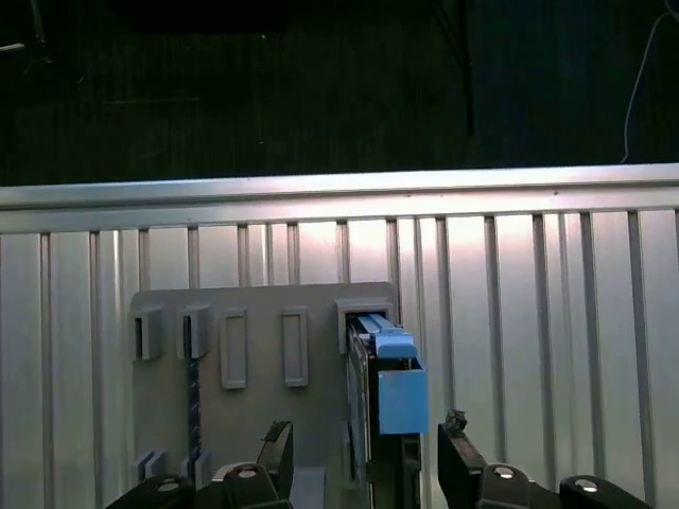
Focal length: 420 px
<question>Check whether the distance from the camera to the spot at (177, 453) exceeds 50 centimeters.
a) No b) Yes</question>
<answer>a)</answer>
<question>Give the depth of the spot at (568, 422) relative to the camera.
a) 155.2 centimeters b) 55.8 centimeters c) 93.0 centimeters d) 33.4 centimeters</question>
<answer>d)</answer>
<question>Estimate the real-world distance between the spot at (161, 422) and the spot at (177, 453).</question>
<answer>2.6 centimeters</answer>
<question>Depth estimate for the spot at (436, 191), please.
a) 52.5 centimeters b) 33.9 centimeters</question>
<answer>b)</answer>
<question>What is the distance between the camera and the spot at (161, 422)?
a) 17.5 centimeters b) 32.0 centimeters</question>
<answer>b)</answer>
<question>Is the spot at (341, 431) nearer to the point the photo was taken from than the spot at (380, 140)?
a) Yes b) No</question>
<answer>a)</answer>
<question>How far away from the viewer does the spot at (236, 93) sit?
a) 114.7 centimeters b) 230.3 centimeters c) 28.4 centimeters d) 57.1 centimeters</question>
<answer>a)</answer>
